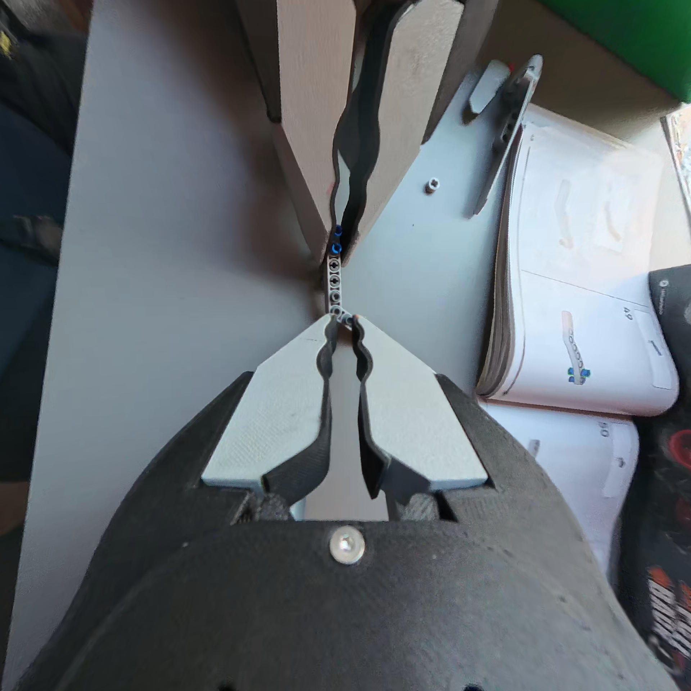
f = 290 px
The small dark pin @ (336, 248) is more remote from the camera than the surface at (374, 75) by 4 cm.
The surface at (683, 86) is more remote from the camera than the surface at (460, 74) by 10 cm.
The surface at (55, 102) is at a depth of 29 cm.
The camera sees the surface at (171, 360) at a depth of 15 cm.
